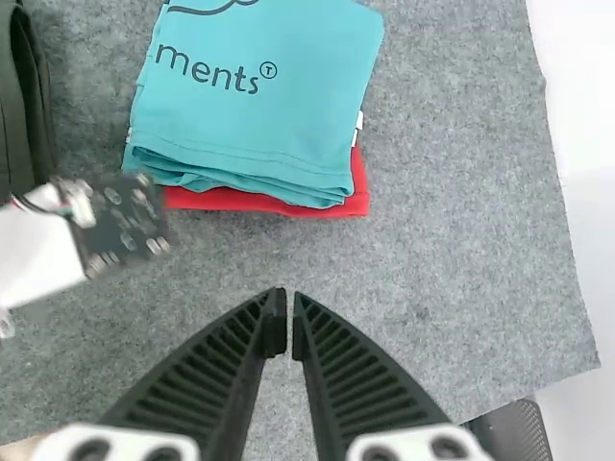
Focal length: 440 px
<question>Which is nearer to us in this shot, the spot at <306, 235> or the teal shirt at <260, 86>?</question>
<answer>The teal shirt at <260, 86></answer>
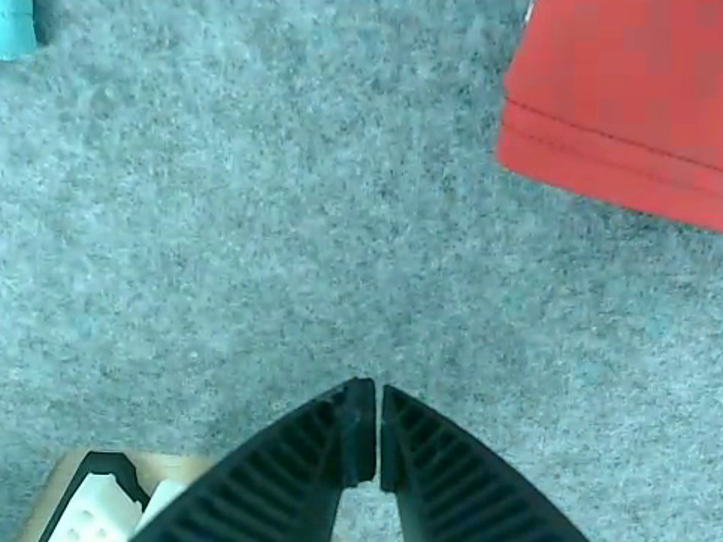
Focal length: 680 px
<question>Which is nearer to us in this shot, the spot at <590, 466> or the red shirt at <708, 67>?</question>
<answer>The red shirt at <708, 67></answer>
